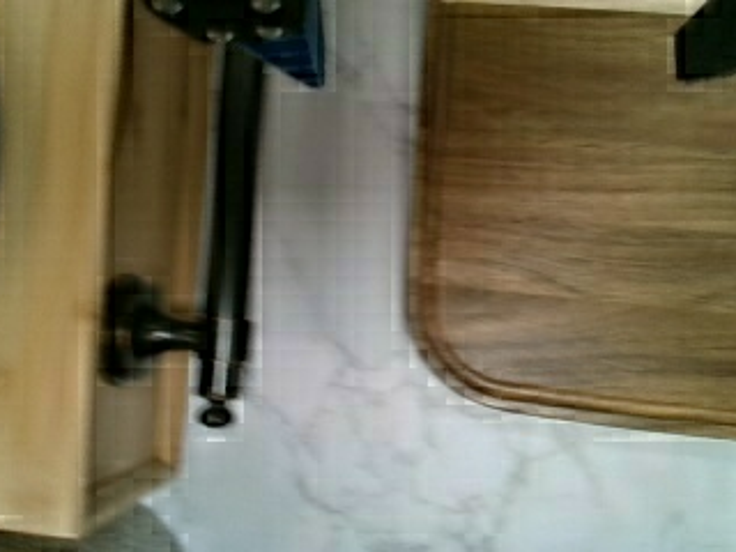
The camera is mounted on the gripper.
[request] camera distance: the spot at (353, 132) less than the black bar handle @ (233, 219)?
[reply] no
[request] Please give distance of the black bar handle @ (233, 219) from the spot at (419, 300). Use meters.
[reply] Just about 0.117 meters.
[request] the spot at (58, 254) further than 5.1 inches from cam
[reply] yes
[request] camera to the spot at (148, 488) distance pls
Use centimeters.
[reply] The spot at (148, 488) sits about 35.2 centimeters away.
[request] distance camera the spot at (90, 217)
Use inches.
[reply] Somewhere near 11.2 inches.
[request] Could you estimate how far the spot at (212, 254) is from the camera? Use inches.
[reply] The depth is 12.6 inches.
